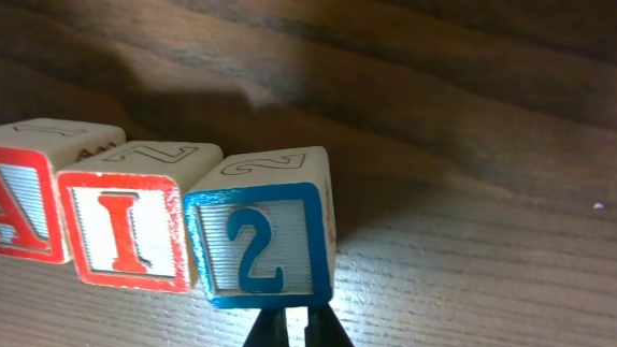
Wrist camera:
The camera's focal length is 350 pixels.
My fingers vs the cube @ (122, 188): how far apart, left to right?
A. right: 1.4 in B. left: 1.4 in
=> B
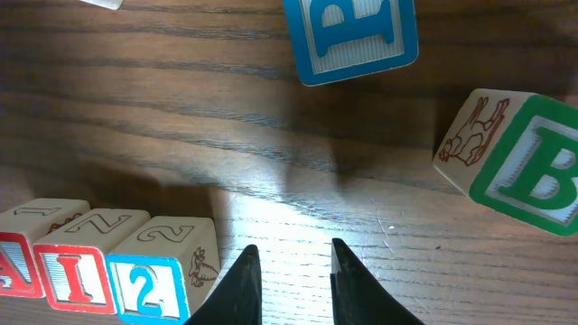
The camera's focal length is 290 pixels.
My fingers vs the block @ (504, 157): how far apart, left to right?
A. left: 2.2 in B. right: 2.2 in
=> B
